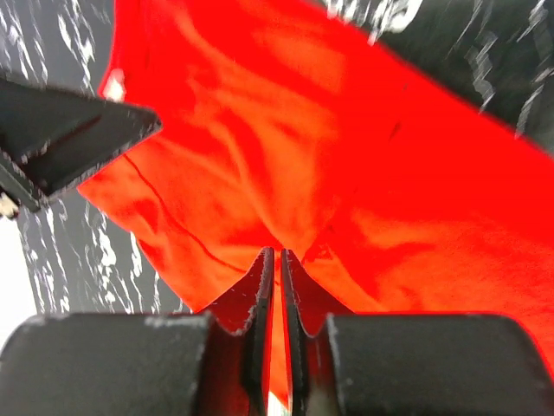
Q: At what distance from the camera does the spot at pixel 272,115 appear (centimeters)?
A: 20.3 centimeters
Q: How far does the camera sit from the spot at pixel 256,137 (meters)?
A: 0.214 meters
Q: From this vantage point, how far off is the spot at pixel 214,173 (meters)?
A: 0.248 meters
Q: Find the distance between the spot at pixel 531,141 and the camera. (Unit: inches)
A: 5.8 inches
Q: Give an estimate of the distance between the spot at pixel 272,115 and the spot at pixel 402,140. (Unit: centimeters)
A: 7.7 centimeters
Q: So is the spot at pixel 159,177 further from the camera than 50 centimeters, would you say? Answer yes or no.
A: no
